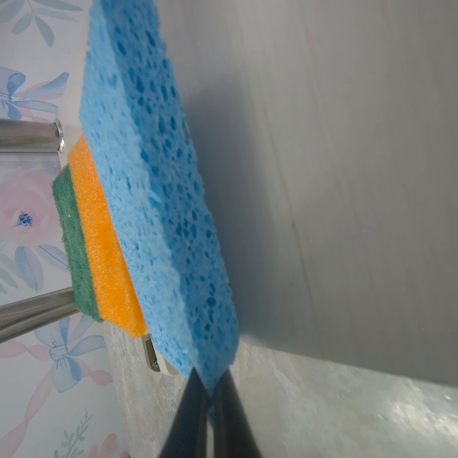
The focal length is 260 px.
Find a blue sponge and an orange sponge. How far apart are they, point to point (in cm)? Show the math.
Blue sponge: pixel (131, 113), depth ≈ 7.0 cm
Orange sponge: pixel (119, 307), depth ≈ 15.7 cm
Offset across the image ≈ 8.2 cm
Depth offset = 15.7 - 7.0 = 8.7 cm
Straight-line distance = √(offset across the image² + depth offset²) = √(8.2² + 8.7²) = 12.0 cm
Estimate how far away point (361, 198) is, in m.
0.066
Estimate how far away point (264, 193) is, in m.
0.089
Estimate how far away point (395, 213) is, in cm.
6.1
